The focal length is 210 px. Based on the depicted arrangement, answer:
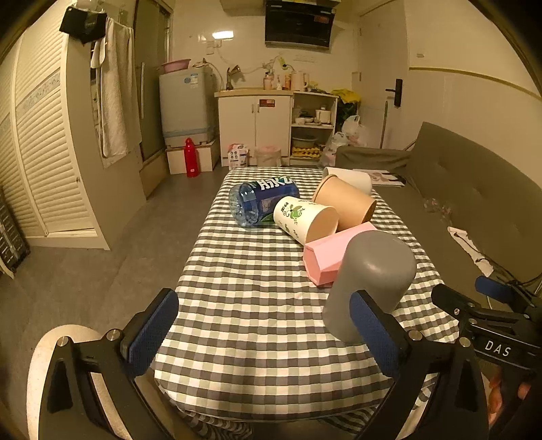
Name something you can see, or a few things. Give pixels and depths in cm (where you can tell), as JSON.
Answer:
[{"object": "grey cup", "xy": [371, 284], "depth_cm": 13.7}, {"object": "checked table", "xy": [257, 271], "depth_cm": 26.8}, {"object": "pink cup", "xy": [330, 257], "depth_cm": 22.3}, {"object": "blue water bottle", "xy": [257, 203]}, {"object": "white stool", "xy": [43, 369]}, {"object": "white printed paper cup", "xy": [305, 218], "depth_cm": 26.9}]

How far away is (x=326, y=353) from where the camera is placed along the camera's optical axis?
173 mm

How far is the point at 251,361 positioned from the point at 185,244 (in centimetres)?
100.6

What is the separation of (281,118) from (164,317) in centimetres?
207.4

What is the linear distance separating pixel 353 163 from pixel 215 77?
179.7 cm

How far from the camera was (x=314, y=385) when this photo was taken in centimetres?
14.6

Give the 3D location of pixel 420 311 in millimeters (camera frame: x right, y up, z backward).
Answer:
(203, -102, -198)

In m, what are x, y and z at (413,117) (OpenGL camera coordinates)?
(1.105, 0.846, -1.067)

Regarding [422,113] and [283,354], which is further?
[422,113]

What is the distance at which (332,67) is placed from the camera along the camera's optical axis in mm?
1744

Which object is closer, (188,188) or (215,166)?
(188,188)

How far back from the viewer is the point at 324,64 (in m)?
1.728

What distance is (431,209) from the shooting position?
31.08 inches

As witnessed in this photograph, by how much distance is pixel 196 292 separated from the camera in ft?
0.774

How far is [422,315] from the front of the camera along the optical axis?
0.633 ft

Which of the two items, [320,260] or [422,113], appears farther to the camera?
[422,113]

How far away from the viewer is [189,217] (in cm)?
130.4

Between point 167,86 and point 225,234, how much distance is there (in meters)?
1.924
